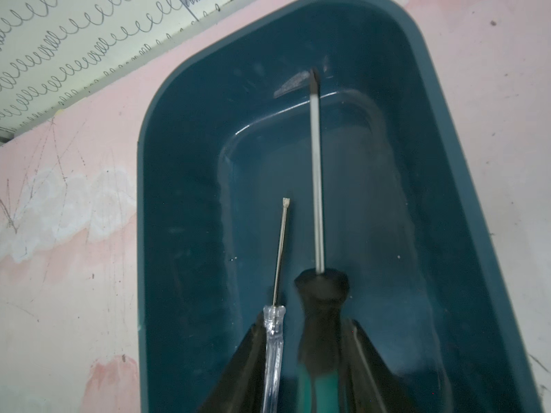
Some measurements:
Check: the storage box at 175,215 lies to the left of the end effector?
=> Yep.
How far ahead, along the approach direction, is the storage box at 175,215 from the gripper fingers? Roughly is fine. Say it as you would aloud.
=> Three inches.
